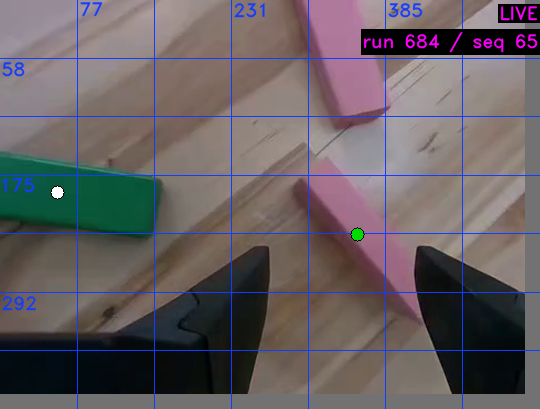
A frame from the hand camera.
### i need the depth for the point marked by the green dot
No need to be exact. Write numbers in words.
Fifteen centimetres

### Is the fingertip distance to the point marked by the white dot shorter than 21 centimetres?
Yep

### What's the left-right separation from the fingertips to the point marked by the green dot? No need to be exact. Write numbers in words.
One centimetre right

